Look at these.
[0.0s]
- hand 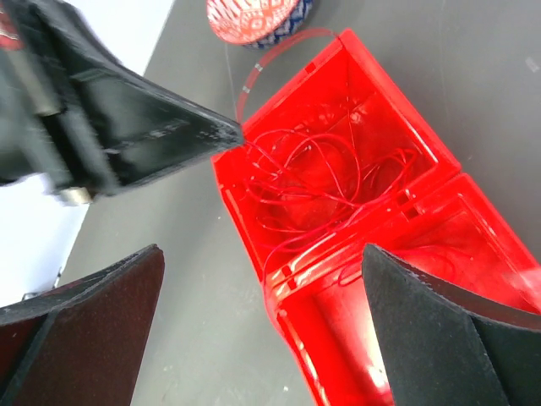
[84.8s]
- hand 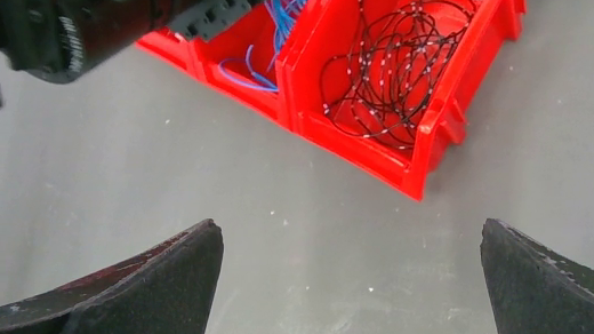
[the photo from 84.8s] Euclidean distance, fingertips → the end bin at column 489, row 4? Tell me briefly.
Looks like 0.188 m.
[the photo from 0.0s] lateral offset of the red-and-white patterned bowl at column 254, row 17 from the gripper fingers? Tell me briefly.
Around 0.012 m to the left.
